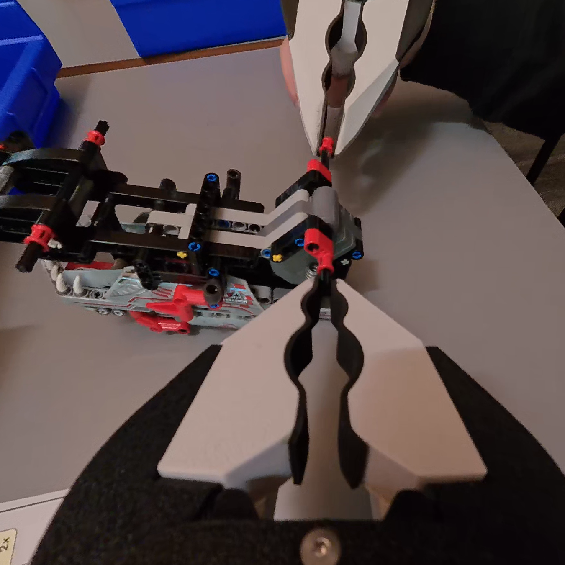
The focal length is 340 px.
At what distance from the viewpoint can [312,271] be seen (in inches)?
6.34

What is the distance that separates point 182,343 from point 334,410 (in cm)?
10.6

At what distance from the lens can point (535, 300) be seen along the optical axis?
7.86 inches

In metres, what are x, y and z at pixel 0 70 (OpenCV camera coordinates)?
(-0.285, -0.213, 0.419)

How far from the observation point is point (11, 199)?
158mm

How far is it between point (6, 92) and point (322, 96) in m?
0.29

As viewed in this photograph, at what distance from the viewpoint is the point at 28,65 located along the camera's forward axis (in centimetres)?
36.8

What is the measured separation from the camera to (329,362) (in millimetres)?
198

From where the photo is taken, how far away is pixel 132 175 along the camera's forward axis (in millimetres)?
336

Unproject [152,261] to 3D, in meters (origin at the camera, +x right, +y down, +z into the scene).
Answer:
(-0.057, -0.007, 0.166)

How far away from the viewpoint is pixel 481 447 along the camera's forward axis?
0.200 feet

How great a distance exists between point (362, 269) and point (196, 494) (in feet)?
0.65

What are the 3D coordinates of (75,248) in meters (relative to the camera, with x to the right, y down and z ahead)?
(-0.091, -0.013, 0.168)

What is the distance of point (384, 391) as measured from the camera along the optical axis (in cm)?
7.7

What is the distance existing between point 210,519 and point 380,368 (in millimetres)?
51

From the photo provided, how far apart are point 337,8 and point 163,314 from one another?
0.20 m

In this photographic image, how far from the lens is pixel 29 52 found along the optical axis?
38.4 cm
